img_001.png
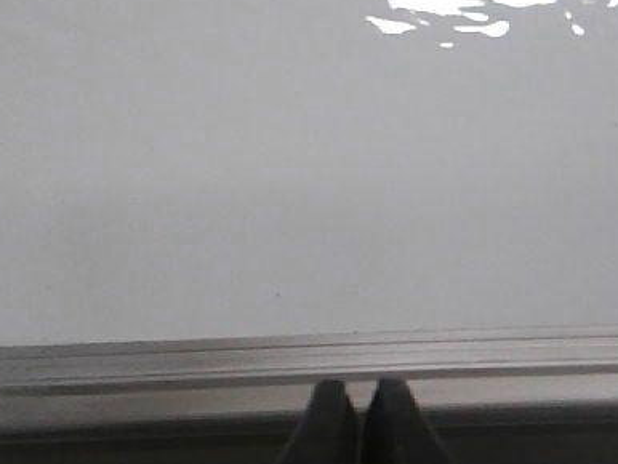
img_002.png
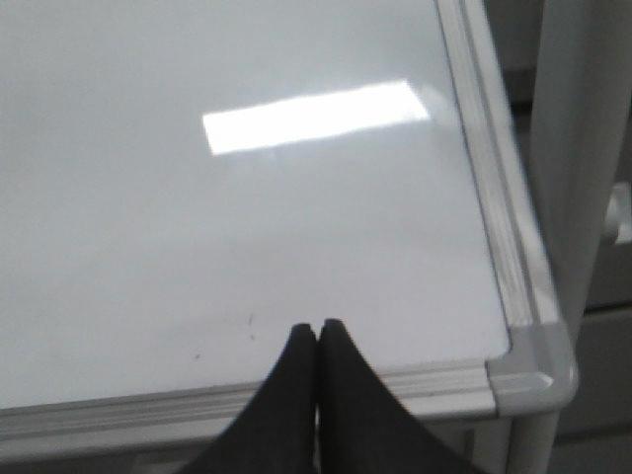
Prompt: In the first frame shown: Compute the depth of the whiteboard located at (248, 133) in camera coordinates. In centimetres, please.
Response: 19.8

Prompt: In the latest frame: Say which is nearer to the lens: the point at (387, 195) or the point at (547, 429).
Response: point at (387, 195)

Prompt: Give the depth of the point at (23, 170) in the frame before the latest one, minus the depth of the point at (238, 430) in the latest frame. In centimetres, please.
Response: 12.9

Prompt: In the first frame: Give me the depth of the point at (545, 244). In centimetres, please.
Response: 18.8

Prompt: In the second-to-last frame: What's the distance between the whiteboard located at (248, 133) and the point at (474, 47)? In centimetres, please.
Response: 6.1

